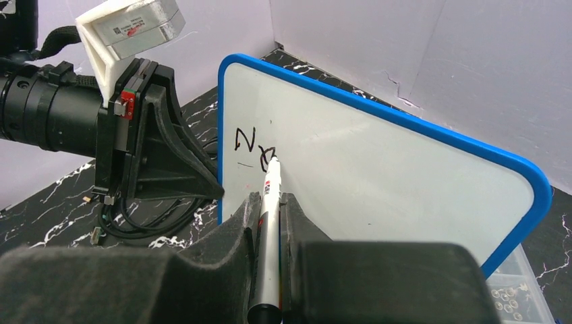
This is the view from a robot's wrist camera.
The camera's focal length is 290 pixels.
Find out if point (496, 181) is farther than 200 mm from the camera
No.
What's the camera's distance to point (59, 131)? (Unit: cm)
19.8
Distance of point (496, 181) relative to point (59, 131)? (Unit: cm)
26.4
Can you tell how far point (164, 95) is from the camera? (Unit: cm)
20.7
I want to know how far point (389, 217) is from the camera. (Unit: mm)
182
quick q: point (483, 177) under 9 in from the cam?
Yes.
